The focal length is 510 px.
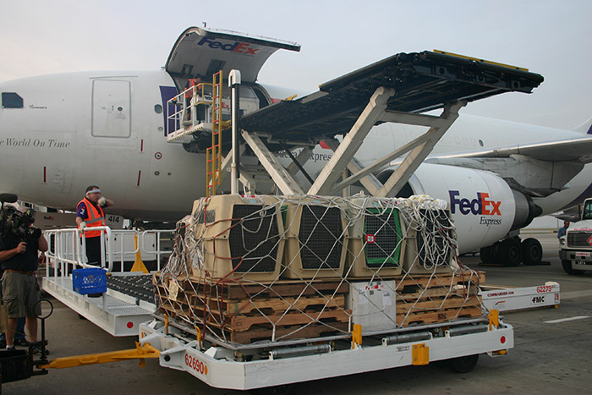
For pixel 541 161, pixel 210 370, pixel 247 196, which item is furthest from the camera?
pixel 541 161

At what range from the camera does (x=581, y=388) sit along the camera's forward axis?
14.1ft

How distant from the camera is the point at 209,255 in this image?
13.1 feet

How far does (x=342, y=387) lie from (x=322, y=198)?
1.61 meters

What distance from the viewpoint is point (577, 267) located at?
42.2 ft

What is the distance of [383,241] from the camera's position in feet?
14.5

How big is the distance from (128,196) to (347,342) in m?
6.65

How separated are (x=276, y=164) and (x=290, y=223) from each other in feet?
17.1

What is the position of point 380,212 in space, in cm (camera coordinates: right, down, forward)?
(73, 13, 446)

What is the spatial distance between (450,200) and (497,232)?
123cm

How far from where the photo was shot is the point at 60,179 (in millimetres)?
9062

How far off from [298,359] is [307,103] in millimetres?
5541

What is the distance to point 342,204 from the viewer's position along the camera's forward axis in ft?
14.2

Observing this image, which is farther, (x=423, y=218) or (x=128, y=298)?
(x=128, y=298)

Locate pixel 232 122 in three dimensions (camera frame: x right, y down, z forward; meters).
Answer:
(-1.07, -1.28, 8.74)

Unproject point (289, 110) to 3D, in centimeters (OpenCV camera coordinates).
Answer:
(-11, -151, 888)

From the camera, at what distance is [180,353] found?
3834 mm

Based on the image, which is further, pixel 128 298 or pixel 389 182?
pixel 389 182

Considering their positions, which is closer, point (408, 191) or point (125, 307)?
point (125, 307)

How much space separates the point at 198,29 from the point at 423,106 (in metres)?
4.27

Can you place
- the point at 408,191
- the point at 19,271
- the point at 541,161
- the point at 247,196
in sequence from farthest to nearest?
the point at 541,161
the point at 408,191
the point at 19,271
the point at 247,196

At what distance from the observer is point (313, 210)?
4.15 meters

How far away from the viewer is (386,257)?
174 inches
